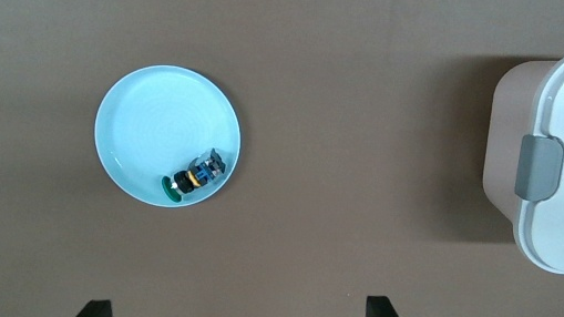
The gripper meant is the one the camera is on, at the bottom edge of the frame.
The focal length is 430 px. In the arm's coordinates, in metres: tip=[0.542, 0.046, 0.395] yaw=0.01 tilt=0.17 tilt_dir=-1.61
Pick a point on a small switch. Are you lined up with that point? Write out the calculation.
Small switch: pixel (193, 176)
Going straight down, the gripper lands at: (263, 114)
Error right in the image ≈ -0.088 m
Error up in the image ≈ -0.068 m
Image right, in the arm's axes = (cos(yaw), sin(yaw)) = (cos(0.01), sin(0.01)) = (1.000, 0.010)
Image up, in the arm's axes = (-sin(yaw), cos(yaw)) = (-0.010, 1.000)
Move = error right · image right + error up · image up = -0.088 · (1.000, 0.010) + (-0.068) · (-0.010, 1.000) = (-0.087, -0.069) m
New position = tip + move = (0.542, 0.046) + (-0.087, -0.069) = (0.455, -0.023) m
Distance to move = √((-0.087)² + (-0.069)²) = 0.111 m
Lined up (within 0.02 m)? 0.111 ≥ 0.02, so no
